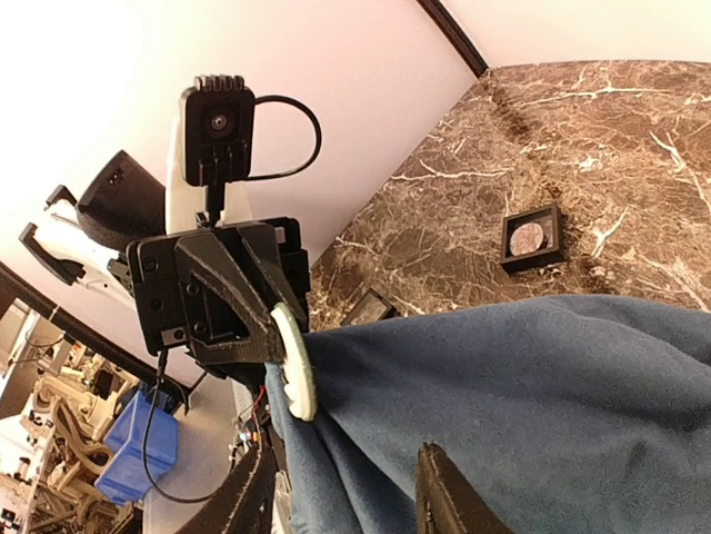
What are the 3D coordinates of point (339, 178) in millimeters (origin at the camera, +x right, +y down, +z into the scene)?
(-12, -172, 722)

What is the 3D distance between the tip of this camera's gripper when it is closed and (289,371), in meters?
0.05

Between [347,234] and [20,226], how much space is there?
0.66 metres

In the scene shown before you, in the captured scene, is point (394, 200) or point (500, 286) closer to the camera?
point (500, 286)

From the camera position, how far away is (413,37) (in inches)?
27.16

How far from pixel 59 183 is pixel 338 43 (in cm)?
59.3

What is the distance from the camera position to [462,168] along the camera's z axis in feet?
1.88

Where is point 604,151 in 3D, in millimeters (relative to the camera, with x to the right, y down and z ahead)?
(316, -141, 375)

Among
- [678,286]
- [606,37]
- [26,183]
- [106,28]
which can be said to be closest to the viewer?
[678,286]

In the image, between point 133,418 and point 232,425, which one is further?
point 133,418

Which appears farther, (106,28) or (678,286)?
(106,28)

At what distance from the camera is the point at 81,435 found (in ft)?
6.06

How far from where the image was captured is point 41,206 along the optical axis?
0.56 m

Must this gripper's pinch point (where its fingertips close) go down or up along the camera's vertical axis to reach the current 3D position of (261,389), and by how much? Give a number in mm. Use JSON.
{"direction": "down", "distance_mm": 143}

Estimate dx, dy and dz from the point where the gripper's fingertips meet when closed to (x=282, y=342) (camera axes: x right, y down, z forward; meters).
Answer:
(-0.024, -0.024, 0.045)

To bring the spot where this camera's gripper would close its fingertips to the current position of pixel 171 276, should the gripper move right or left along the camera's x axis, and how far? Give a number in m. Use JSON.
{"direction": "left", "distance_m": 0.090}

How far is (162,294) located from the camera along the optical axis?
7.23 inches

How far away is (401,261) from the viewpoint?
0.55 meters

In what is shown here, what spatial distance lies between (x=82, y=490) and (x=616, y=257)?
285.8 cm

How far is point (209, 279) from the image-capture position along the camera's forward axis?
160 mm

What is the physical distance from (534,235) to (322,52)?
522 mm

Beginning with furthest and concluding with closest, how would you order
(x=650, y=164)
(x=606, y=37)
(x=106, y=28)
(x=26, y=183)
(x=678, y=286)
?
(x=26, y=183), (x=106, y=28), (x=606, y=37), (x=650, y=164), (x=678, y=286)

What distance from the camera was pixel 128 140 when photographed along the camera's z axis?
1.914ft

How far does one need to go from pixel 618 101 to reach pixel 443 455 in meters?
0.54

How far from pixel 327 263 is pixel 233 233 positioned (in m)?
0.53

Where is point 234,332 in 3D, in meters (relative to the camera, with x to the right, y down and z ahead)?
(-0.055, 0.032, 0.182)

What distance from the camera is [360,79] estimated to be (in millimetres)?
681
